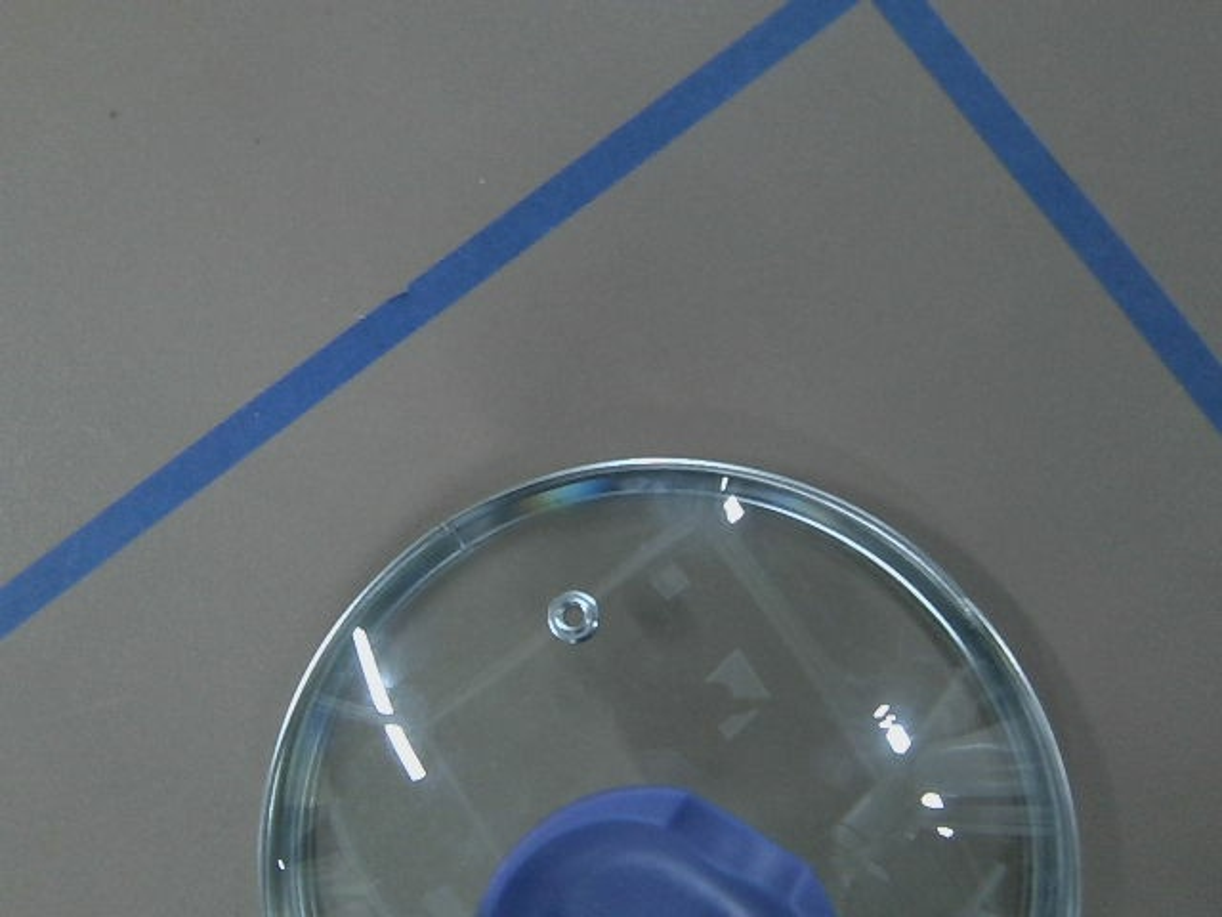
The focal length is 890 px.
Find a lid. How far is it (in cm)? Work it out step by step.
Location: (701, 635)
Edge pixels: (298, 688), (1030, 688)
Size in pixels = 1030 − 298 = 732 px
Real size ≈ 16.7 cm
Depth = focal length × real size ÷ size in pixels = 890 × 16.7 ÷ 732 = 20.3 cm
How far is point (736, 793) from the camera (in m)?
0.202
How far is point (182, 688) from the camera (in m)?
0.211
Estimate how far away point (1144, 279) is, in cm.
20.2
